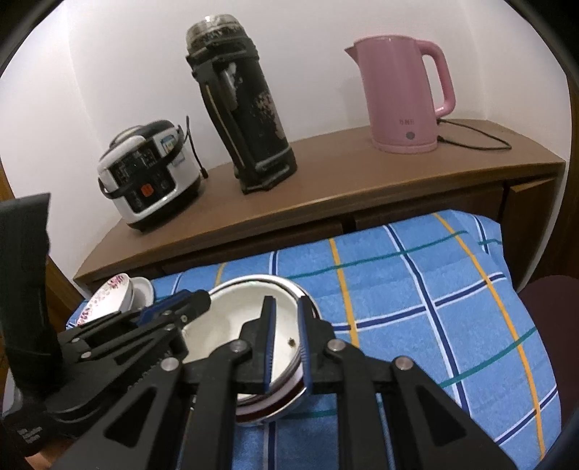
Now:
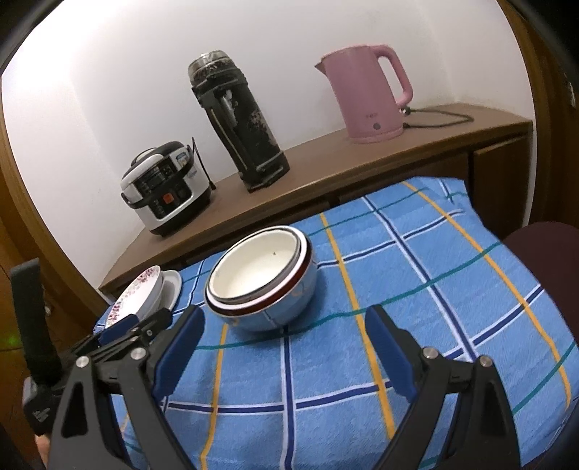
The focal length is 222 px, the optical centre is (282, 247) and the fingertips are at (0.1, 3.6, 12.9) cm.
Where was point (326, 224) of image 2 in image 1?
[338, 261]
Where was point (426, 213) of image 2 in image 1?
[464, 271]
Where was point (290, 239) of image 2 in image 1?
[290, 304]
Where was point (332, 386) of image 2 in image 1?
out of view
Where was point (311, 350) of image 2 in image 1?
[300, 445]
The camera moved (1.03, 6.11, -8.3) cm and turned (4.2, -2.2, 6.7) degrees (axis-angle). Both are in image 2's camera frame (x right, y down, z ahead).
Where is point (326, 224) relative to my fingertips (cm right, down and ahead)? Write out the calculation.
Match in image 1: (338, 261)
Lens distortion: small
With the camera's turn undone = (338, 261) rotated by (-4.2, 2.2, -6.7) degrees = (350, 270)
Disparity in y = 270 - 224 = 46 px
Pixels from centre = 270 - 247 = 23 px
Depth = (focal length · move down - pixels from centre · move ahead) / disparity = (222 · 6.11 - 23 · (-8.3)) / 46 = (1356.42 - (-190.9)) / 46 = 1547.32 / 46 = 33.6 cm
Right of the camera ≈ 6.9 cm
Down from the camera ≈ -3.6 cm
From the fingertips = (right, down, depth) - fingertips = (6.9, -3.6, 33.6) - (0.1, 3.6, 12.9) = (6.8, -7.2, 20.7) cm
Between the fingers? no
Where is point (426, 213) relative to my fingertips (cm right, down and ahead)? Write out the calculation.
Match in image 1: (464, 271)
Lens distortion: too large to triangulate
Estimated depth ≈ 25.4 cm
Right of the camera ≈ 19.5 cm
Down from the camera ≈ -4.7 cm
From the fingertips = (right, down, depth) - fingertips = (19.5, -4.7, 25.4) - (0.1, 3.6, 12.9) = (19.4, -8.3, 12.5) cm
Between the fingers? no
